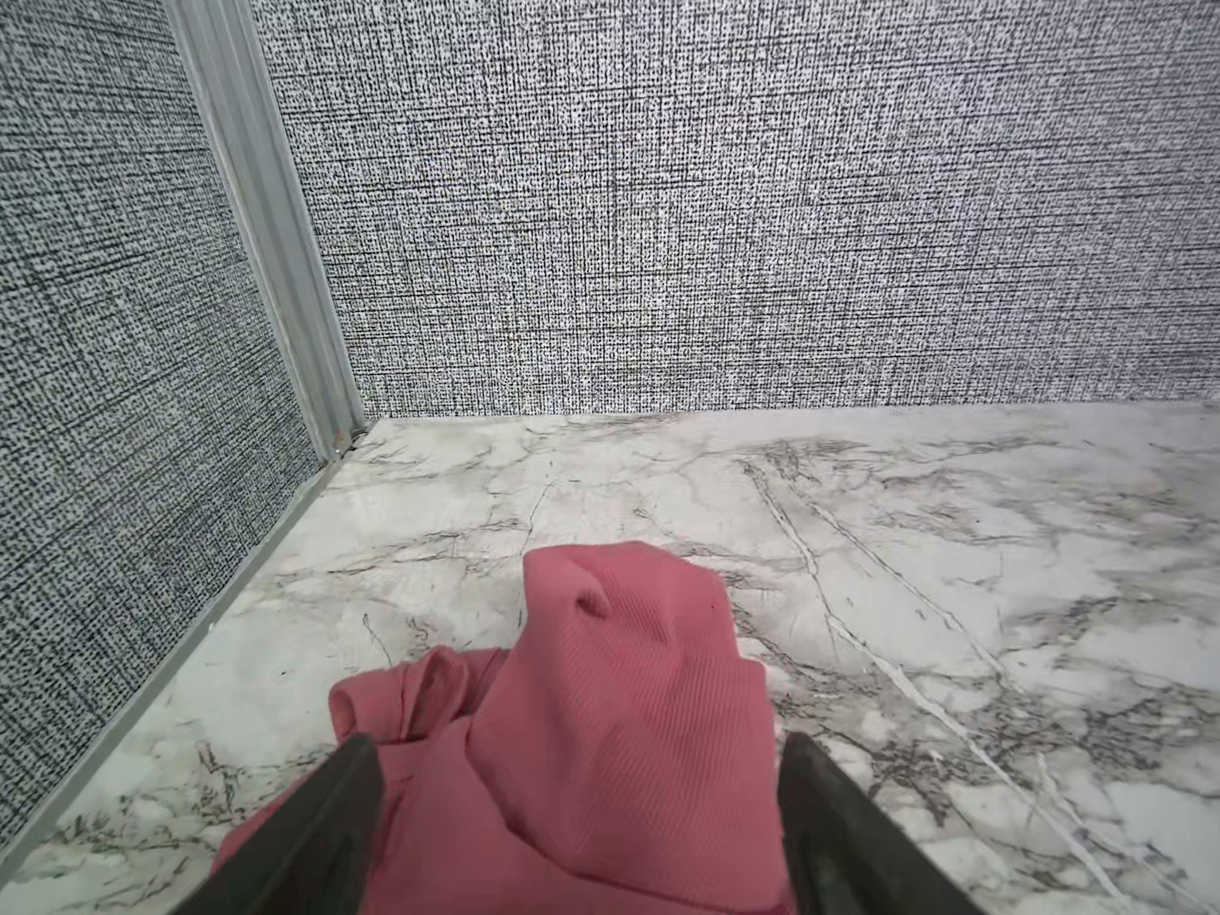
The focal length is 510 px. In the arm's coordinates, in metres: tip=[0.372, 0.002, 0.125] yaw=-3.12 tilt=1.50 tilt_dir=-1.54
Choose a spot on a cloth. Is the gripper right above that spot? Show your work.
Cloth: at (578, 754)
Spot straight below the gripper: below the picture
Error right in the picture ≈ 0.001 m
Error up in the picture ≈ 0.031 m
Picture right, in the arm's axes = (cos(yaw), sin(yaw)) = (cos(-3.12), sin(-3.12)) = (-1.000, -0.022)
Picture up, in the arm's axes = (-sin(yaw), cos(yaw)) = (0.022, -1.000)
Move = error right × picture right + error up × picture up = 0.001 × (-1.000, -0.022) + 0.031 × (0.022, -1.000) = (0.000, -0.031) m
Goal = tip + move = (0.372, 0.002) + (0.000, -0.031) = (0.372, -0.029) m
Distance to move = √(0.000² + (-0.031)²) = 0.031 m
Lined up (within 0.02 m)? 0.031 ≥ 0.02, so no
